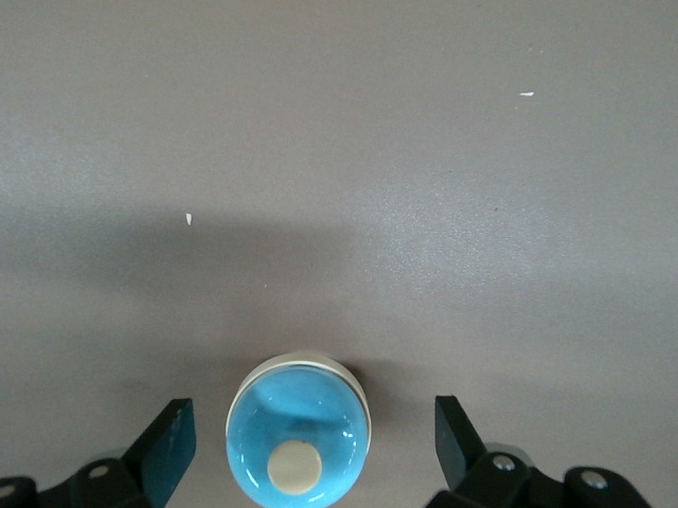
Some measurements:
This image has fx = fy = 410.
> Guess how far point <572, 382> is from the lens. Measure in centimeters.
19.5
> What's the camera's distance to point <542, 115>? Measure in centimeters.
19.1
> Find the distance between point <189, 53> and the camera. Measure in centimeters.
18.2
